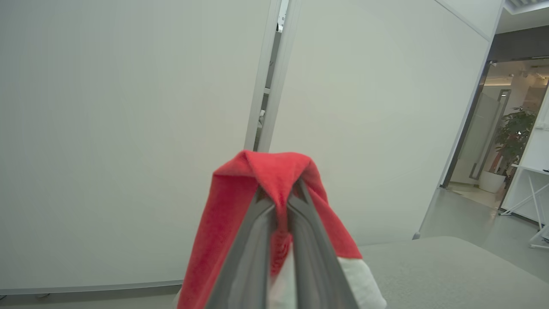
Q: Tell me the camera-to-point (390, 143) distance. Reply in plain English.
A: The depth is 85.7 cm.
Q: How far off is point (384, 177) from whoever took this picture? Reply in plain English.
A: Roughly 90.1 cm from the viewpoint.
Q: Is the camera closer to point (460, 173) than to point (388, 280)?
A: Nope.
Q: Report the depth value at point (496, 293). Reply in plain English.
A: 47.8 cm.
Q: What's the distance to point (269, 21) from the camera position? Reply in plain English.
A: The depth is 57.6 cm.
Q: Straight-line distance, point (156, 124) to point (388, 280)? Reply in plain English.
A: About 68.3 cm apart.
